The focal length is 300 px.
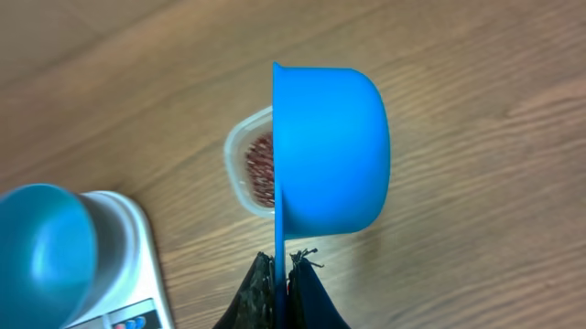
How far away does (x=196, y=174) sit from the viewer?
0.408 metres

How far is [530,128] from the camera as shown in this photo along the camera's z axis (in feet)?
1.120

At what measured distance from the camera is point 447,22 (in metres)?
0.385

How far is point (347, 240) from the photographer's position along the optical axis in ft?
1.166

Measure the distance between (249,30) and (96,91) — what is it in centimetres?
26.3

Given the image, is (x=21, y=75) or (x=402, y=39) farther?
(x=21, y=75)

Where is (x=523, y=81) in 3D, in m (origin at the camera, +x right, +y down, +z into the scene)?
(0.279, -0.098, 0.353)

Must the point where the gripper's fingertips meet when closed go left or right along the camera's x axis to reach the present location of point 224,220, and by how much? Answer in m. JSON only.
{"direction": "left", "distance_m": 0.085}

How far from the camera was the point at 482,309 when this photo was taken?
1.037 ft

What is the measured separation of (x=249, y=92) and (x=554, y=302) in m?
0.426

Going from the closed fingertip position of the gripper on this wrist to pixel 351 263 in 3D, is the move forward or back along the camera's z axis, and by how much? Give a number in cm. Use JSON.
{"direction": "forward", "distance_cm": 25.5}

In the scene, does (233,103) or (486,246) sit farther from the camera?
(233,103)

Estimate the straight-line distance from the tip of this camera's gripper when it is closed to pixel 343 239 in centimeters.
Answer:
27.5

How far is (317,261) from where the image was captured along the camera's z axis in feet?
1.172

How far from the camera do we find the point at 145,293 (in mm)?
367

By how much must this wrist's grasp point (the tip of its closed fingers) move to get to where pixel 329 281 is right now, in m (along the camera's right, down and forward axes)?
(0.046, 0.106, 0.255)

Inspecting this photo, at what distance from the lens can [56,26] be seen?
0.446m

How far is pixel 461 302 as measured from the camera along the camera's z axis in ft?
1.054

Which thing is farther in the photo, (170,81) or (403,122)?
(170,81)

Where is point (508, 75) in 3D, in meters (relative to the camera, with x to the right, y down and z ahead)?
(0.265, -0.107, 0.358)

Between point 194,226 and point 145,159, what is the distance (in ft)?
0.413

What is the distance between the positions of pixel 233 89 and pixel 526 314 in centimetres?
43.6

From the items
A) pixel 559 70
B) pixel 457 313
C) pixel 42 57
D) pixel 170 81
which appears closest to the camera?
pixel 457 313

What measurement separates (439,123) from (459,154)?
0.044m

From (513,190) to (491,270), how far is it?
0.306 feet

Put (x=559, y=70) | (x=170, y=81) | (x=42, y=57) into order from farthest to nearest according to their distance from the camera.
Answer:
(x=42, y=57) → (x=170, y=81) → (x=559, y=70)

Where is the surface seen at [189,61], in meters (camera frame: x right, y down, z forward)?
(-0.151, -0.153, 0.446)
